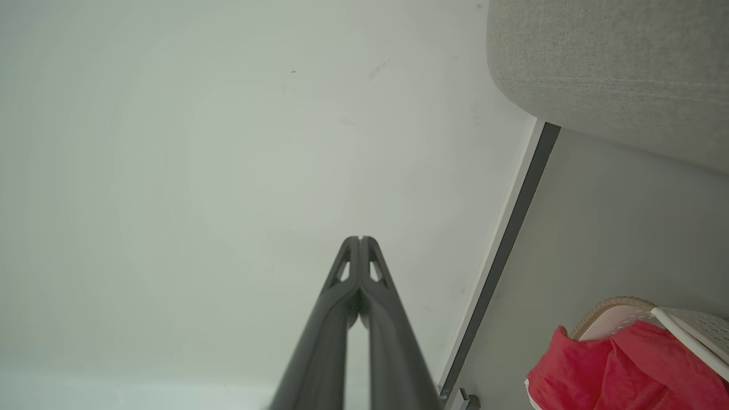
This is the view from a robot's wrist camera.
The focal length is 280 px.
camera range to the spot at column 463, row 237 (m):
0.76
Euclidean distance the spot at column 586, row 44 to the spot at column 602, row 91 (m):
0.03
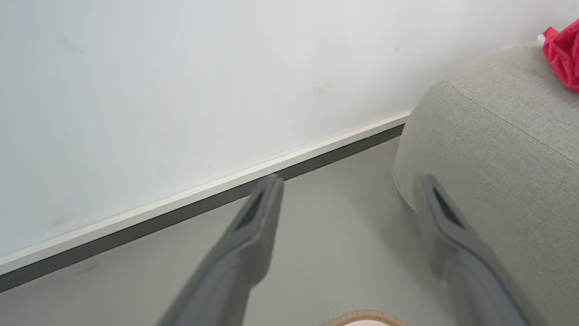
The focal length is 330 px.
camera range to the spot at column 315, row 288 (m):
0.57
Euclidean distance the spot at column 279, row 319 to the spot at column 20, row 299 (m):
0.44
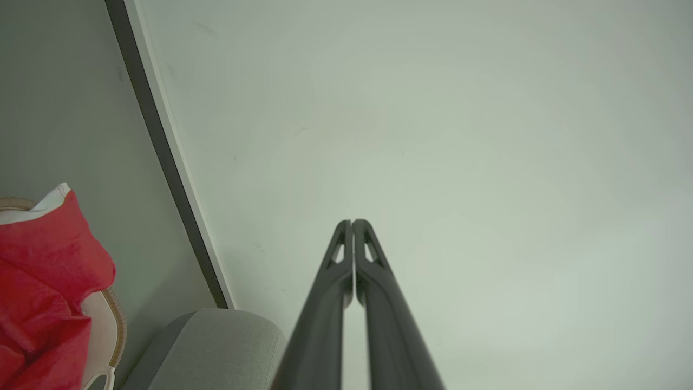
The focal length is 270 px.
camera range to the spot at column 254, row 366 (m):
0.57
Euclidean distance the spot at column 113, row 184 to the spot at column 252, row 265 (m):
0.43
